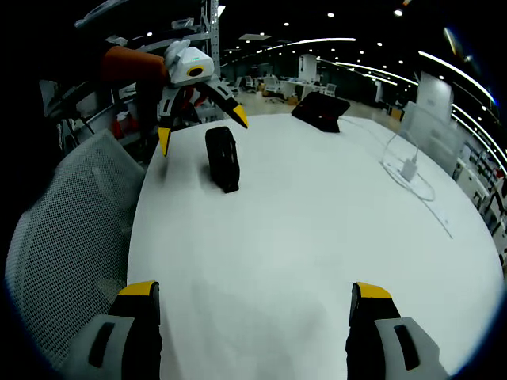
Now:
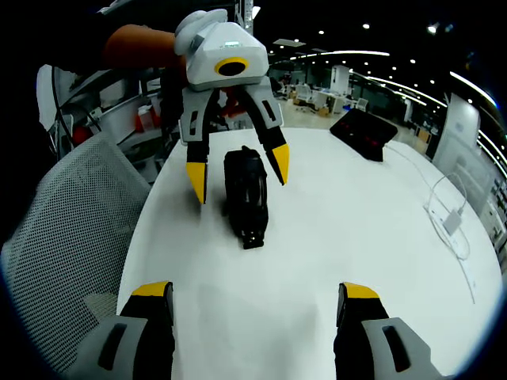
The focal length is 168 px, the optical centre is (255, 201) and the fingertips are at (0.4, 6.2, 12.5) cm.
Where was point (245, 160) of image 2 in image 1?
[219, 132]
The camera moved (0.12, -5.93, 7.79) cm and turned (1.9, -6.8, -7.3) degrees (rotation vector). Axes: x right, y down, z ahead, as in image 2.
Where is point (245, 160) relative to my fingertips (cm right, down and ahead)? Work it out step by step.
Same point in image 1: (219, 132)
Lens distortion: too large to triangulate
Depth by eye ≈ 17.5 cm
Right of the camera = (x - centre x) * depth / focal length = (245 - 255) * 17.5 / 168 = -1.0 cm
Down from the camera = (y - centre y) * depth / focal length = (160 - 201) * 17.5 / 168 = -4.3 cm
From the fingertips = (right, down, depth) - fingertips = (-1.0, -4.3, 17.5) - (0.4, 6.2, 12.5) = (-1.4, -10.5, 5.0) cm
Would closing now pinch that exact spot? no
